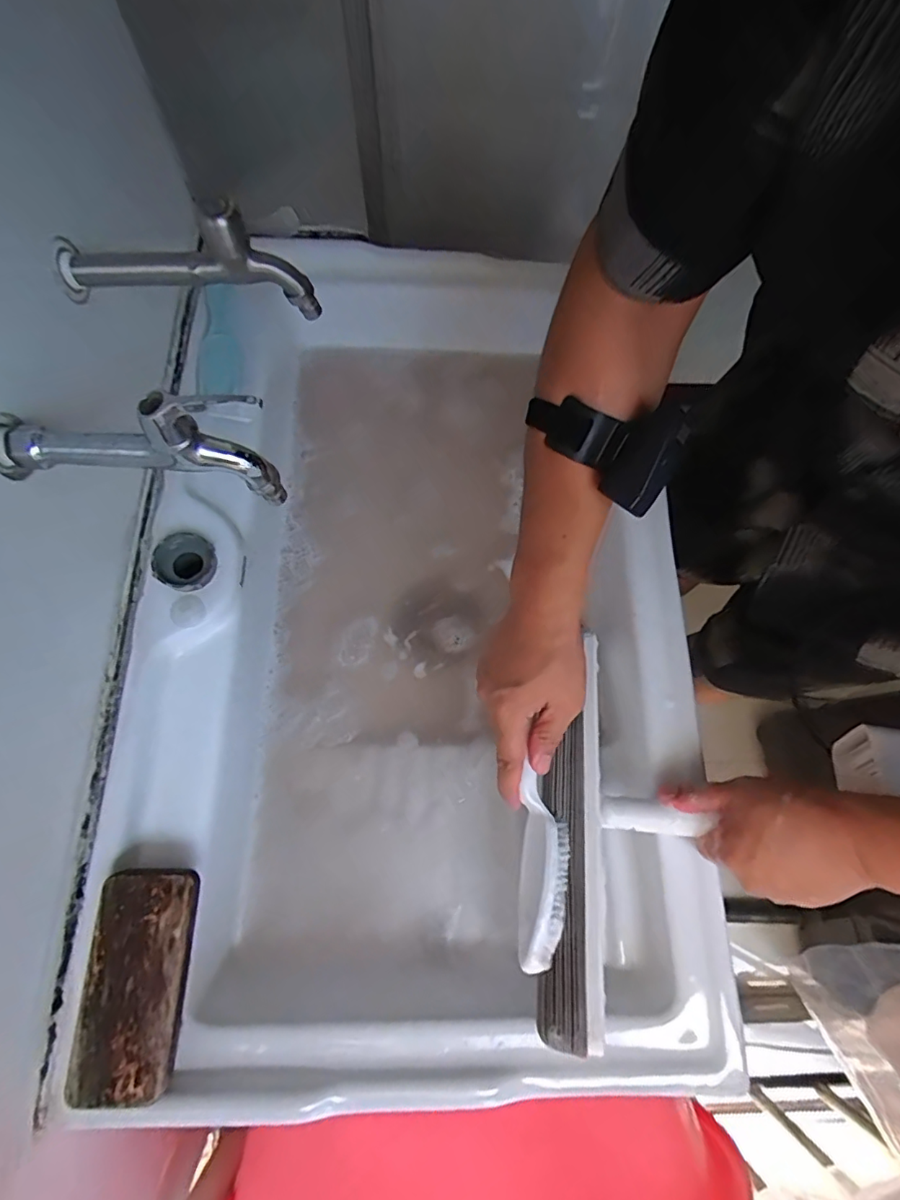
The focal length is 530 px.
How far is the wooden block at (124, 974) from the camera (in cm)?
36.5
